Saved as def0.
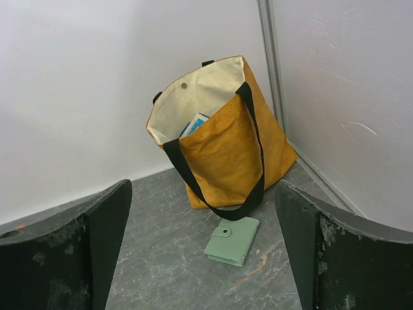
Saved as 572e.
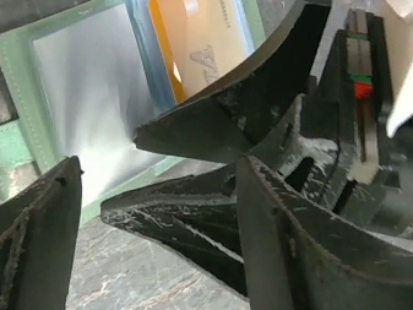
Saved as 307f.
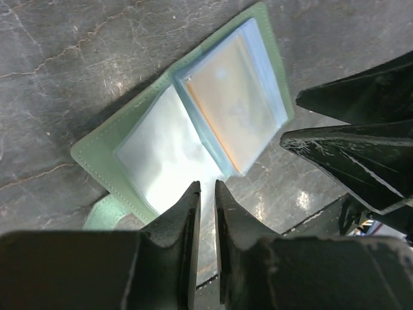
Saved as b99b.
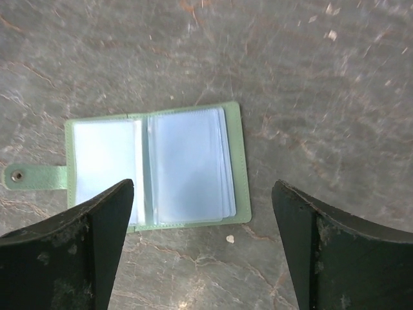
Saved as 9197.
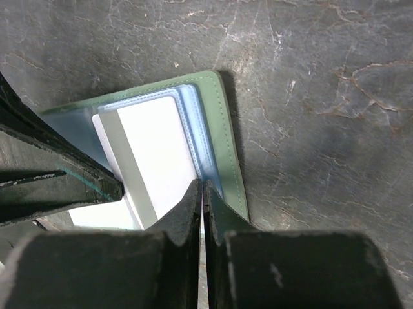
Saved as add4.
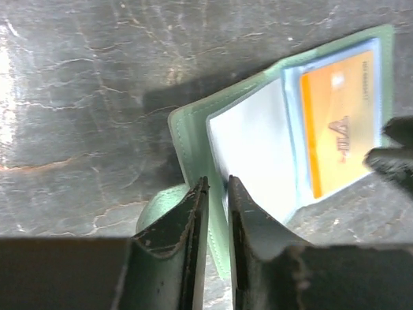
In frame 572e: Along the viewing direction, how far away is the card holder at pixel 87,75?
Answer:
Close to 23.5 cm.
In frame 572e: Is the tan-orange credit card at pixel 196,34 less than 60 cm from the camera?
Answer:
Yes
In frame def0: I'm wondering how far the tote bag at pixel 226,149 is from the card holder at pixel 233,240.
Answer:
My estimate is 18.1 cm.
